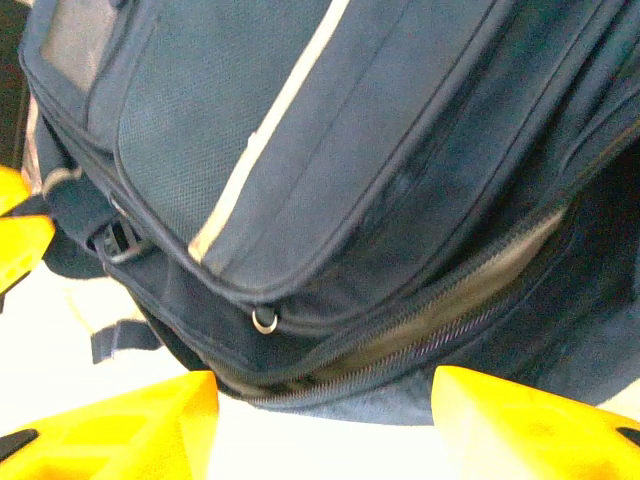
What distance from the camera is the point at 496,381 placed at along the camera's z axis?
82 millimetres

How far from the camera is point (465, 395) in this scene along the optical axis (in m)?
0.075

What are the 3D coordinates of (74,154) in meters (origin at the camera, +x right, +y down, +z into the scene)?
(-0.162, -0.056, 0.253)

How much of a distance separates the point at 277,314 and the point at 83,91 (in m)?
0.214

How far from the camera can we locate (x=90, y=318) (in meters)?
0.331

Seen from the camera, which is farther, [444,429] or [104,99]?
[104,99]

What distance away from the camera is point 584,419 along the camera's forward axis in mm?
65

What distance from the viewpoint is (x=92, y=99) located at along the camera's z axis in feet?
0.804

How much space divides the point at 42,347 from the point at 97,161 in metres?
0.243

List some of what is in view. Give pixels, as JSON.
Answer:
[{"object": "small metal ring", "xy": [265, 320]}]

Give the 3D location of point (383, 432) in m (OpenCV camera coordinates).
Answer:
(0.030, 0.093, 0.188)

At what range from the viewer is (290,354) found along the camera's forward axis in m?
0.159

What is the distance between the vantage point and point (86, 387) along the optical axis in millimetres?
324

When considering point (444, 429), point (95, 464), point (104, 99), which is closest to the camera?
point (95, 464)

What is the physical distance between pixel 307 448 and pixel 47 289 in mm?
316

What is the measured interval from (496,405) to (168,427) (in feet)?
0.192

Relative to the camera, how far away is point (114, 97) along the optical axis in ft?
0.747

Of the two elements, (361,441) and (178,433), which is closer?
(178,433)
